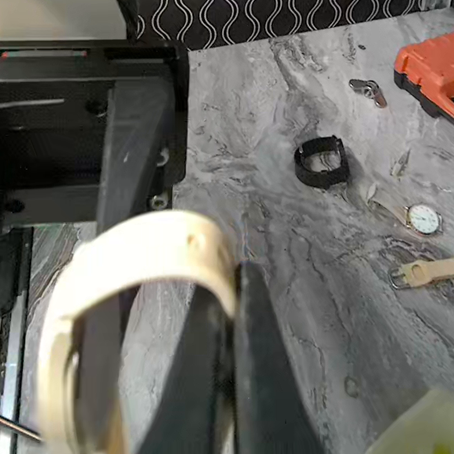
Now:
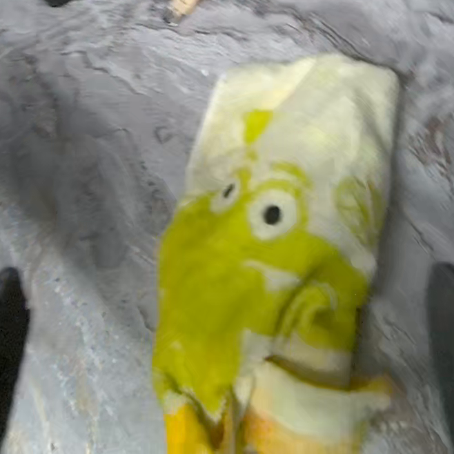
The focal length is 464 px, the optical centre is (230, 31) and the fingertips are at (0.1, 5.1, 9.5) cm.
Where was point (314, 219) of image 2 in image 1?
out of view
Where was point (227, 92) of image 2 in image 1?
[432, 411]
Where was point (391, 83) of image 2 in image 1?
out of view
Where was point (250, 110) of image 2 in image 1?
[444, 445]
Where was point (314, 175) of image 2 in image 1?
out of view
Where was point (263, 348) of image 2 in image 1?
out of view
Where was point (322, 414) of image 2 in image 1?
out of view
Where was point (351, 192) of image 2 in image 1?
out of view
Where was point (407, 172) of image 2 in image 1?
out of view
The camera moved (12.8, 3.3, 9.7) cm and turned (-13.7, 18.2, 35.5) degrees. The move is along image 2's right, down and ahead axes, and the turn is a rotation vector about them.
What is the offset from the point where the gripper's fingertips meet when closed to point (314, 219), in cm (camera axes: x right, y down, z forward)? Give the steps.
Same point in image 1: out of view, so can't triangulate
Depth ≈ 22.7 cm
Right of the camera ≈ 4.1 cm
Down from the camera ≈ 8.6 cm
From the fingertips = (right, down, depth) - fingertips = (4.1, 8.6, 22.7) - (0.1, 5.1, 9.5) = (4.0, 3.5, 13.2) cm
Is that point where the fingertips would close? no
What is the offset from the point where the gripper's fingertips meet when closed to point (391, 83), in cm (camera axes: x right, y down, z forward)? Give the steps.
Same point in image 1: out of view, so can't triangulate
Depth ≈ 28.1 cm
Right of the camera ≈ 9.8 cm
Down from the camera ≈ 3.0 cm
From the fingertips = (right, down, depth) - fingertips = (9.8, 3.0, 28.1) - (0.1, 5.1, 9.5) = (9.7, -2.1, 18.6) cm
Is that point where the fingertips would close? no
